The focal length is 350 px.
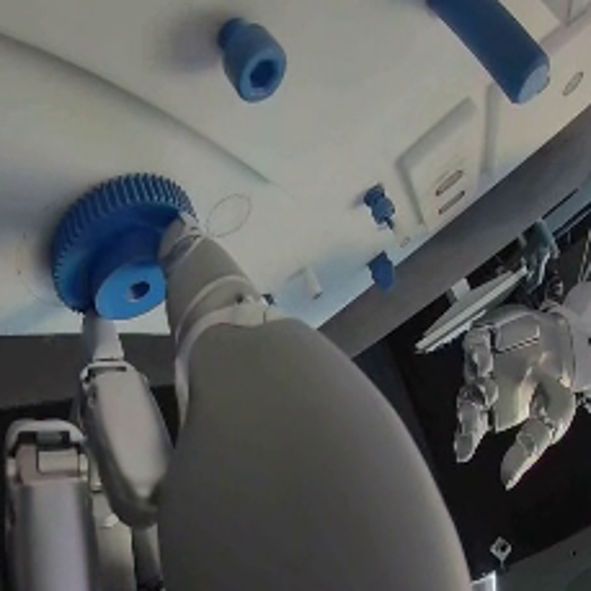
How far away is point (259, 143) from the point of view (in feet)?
0.382

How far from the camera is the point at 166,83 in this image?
3.11 inches

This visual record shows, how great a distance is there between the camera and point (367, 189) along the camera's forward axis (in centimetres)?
21.1

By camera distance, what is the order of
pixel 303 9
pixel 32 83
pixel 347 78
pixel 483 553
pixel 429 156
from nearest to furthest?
pixel 32 83, pixel 303 9, pixel 347 78, pixel 429 156, pixel 483 553

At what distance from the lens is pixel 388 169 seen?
0.204m

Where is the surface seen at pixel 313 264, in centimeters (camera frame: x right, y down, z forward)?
(1.3, -1.8, 25.9)

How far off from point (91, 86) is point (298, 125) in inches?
2.69

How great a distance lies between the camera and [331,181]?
0.601ft

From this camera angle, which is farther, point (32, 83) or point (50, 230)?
point (50, 230)

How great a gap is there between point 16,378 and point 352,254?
250 mm

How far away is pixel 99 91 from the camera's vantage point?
0.080 m

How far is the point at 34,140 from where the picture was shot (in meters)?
0.076

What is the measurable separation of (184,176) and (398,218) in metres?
0.185

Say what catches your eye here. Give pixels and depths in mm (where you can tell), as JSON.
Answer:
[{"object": "wheel", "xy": [117, 243]}, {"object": "blue bar", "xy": [489, 27]}, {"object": "short blue collar", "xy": [254, 58], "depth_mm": 71}]

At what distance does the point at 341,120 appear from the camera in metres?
0.133

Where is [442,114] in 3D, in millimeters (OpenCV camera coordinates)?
(85, -81, 188)

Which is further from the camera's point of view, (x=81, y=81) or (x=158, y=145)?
(x=158, y=145)

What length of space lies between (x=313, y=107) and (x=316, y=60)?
0.017 m
